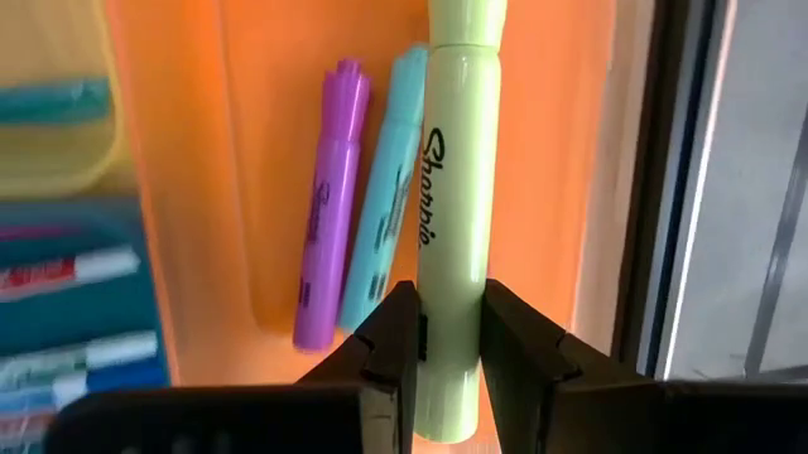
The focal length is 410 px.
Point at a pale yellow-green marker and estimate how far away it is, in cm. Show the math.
Pixel: (467, 20)
Opposite edges: (419, 218), (490, 222)
Apparent size = √((490 - 419)² + (222 - 218)²) = 71 px
Actual size ≈ 1.6 cm
Distance from the camera = focal length · actual size / apparent size = 410 · 1.6 / 71 = 9.2 cm
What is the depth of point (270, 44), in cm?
15.8
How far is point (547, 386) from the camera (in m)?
0.061
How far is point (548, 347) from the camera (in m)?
0.069
